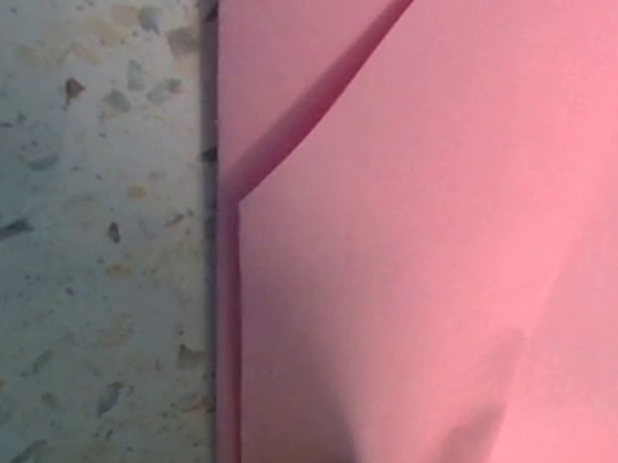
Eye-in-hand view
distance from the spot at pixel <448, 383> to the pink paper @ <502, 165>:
0.029 m
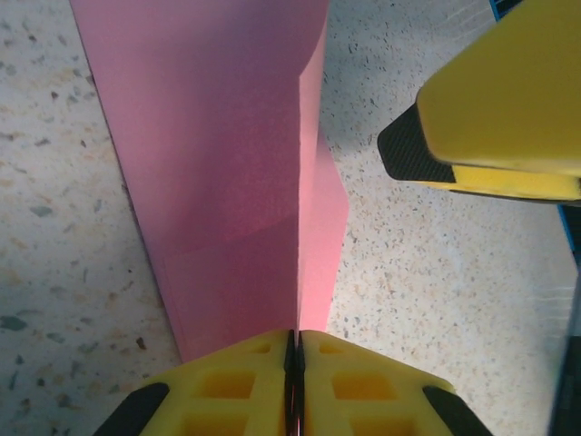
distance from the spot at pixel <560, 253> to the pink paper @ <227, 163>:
0.494 m
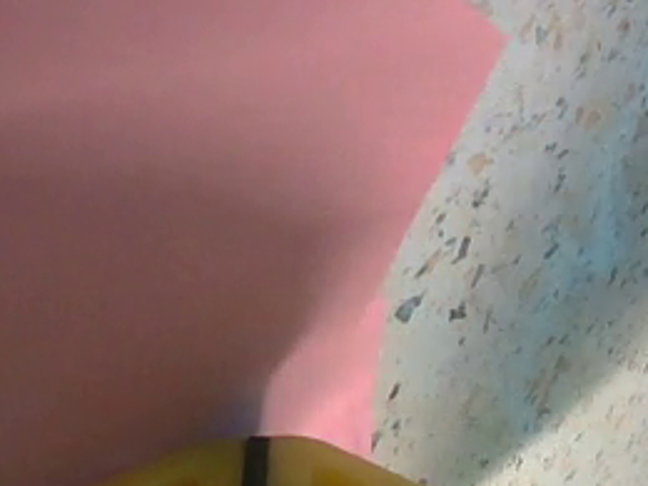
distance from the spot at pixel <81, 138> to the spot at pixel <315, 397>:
0.047 m
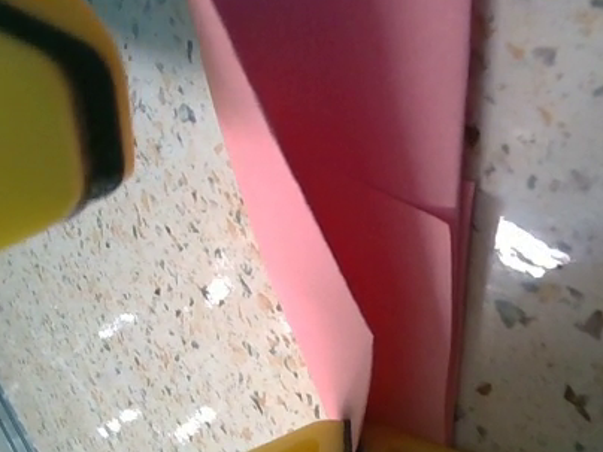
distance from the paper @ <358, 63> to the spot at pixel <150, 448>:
0.140 m
